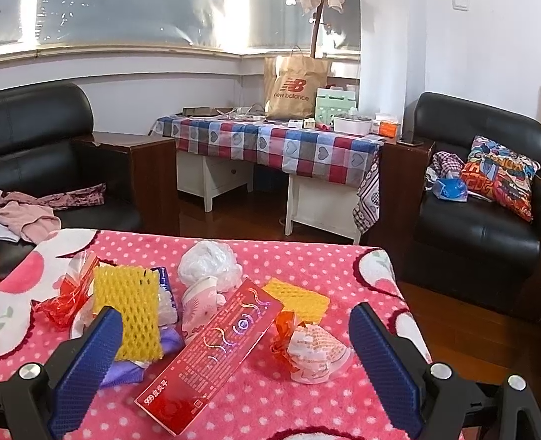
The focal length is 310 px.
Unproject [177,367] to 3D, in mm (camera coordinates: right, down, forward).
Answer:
(-65, 107, 196)

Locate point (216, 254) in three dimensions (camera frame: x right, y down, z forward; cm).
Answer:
(-5.7, 3.7, 32.4)

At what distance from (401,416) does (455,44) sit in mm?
1917

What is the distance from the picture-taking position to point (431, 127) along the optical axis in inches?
54.60

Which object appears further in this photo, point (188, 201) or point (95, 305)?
point (188, 201)

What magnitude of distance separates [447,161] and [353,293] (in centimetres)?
111.8

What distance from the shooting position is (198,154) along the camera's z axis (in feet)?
5.42

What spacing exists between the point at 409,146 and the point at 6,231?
4.410 ft

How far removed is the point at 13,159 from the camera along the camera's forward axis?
847 millimetres

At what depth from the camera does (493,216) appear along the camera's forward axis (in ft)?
3.09

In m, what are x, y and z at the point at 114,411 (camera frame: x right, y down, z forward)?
(-0.119, 0.153, 0.186)

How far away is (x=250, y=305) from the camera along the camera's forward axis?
0.786ft

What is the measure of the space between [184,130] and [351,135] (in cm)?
90.0

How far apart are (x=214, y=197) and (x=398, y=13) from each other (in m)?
1.63

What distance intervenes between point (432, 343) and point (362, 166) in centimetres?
71.8

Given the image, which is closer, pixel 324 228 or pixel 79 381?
pixel 79 381

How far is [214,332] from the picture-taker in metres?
0.22

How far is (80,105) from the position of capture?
108.4 cm

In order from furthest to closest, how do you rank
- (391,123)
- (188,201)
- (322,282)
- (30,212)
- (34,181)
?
1. (188,201)
2. (391,123)
3. (34,181)
4. (30,212)
5. (322,282)

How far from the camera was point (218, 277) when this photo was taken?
1.031 ft

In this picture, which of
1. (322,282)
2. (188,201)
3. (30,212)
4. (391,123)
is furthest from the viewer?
(188,201)

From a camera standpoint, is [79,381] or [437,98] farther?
[437,98]

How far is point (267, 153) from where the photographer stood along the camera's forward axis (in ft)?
4.57
